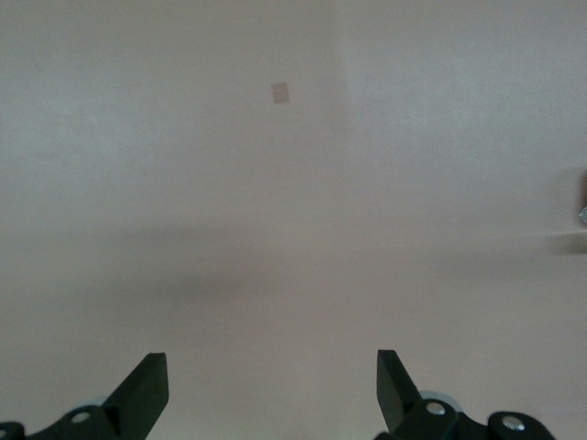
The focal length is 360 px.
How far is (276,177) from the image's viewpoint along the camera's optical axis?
0.56m

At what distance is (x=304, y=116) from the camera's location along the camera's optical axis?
0.55 m

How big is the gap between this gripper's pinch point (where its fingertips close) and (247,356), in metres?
0.49

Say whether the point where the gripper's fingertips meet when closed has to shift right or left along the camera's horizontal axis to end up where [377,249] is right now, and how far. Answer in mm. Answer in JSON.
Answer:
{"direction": "right", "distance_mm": 142}

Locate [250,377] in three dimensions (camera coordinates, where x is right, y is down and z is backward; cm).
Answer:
(-8.0, 27.0, -62.4)

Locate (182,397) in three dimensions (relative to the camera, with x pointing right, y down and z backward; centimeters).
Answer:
(-20.5, 31.2, -63.4)

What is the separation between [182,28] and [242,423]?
2.198 ft

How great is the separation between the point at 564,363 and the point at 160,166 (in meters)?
0.76

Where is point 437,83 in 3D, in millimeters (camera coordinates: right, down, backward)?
(214, -212, -535)

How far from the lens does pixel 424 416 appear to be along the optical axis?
0.335ft

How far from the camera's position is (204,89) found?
0.54 meters

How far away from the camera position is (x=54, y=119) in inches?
21.91

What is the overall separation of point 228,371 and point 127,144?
16.51 inches

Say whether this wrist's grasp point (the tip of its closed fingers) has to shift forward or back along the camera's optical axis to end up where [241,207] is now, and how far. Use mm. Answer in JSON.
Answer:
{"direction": "forward", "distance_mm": 409}

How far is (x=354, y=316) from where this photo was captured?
0.60 metres

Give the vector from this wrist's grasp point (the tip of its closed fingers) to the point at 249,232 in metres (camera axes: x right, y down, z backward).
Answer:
(-0.065, -0.049, -0.416)

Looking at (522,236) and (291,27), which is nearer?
(291,27)

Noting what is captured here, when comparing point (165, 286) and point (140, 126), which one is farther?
point (165, 286)

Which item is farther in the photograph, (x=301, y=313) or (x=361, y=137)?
(x=301, y=313)

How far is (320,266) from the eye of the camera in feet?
1.93

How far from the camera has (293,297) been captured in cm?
59.7

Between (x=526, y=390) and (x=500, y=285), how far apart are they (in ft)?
0.67

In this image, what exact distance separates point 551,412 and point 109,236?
2.693 feet

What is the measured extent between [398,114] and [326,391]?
1.587 ft

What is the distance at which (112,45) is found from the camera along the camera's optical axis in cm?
53.6
